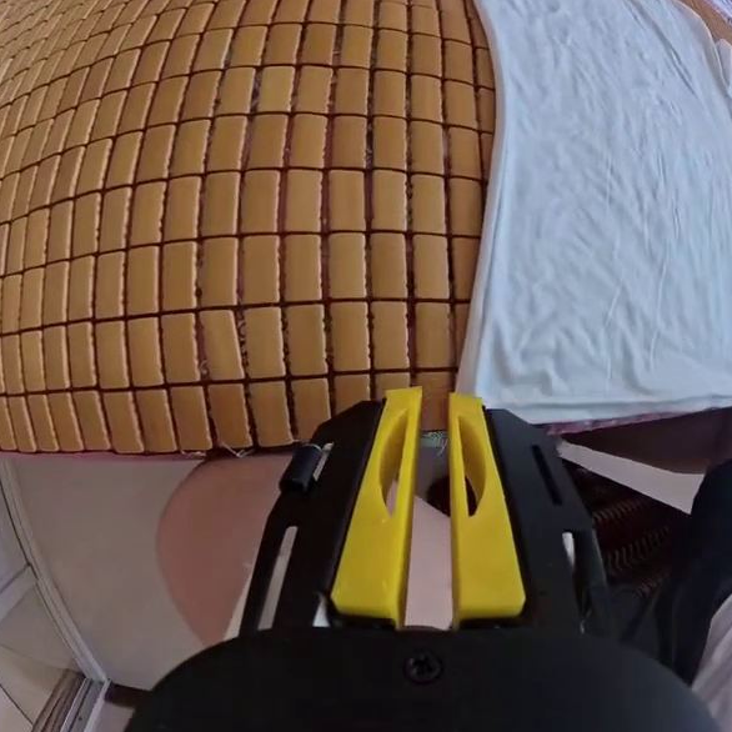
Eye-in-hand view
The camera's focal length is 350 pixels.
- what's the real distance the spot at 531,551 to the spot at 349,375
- 18.0 centimetres.
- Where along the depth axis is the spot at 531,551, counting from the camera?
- 6.1 centimetres.
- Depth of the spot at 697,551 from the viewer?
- 30.1 centimetres.
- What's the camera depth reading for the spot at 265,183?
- 21.9 centimetres.
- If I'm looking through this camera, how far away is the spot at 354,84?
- 22.0 centimetres.
